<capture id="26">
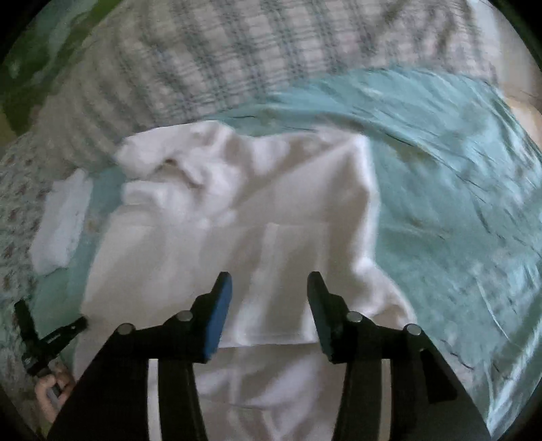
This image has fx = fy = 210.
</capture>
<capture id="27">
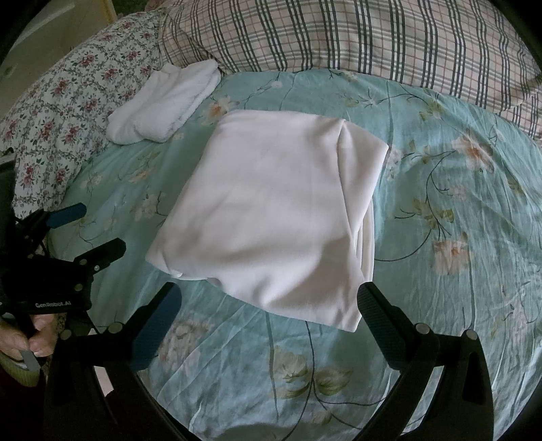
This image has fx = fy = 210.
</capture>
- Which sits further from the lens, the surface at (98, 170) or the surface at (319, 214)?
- The surface at (98, 170).
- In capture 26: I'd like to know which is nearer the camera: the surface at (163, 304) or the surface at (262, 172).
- The surface at (163, 304).
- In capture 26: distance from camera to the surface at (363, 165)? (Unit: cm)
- About 20.7 centimeters.
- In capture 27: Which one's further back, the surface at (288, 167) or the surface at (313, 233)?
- The surface at (288, 167).
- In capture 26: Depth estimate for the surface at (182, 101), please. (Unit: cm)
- About 36.1 centimeters.
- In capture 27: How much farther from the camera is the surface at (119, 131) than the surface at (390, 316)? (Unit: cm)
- About 41.0 centimeters.
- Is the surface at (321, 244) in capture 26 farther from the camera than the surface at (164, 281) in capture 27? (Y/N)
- N.
